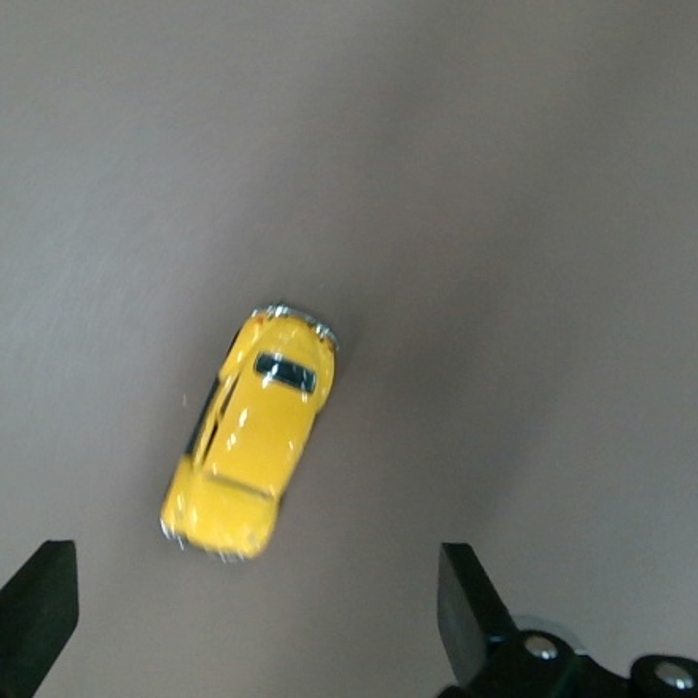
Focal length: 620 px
If the hand keeps moving straight where it points, how far until the fingertips are level with the yellow car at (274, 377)? [centimeters] Digits only.
8.0

Relative to the gripper's current aim, how far over and up or down is the yellow car? [centimeters]
right 0.1; up 3.5

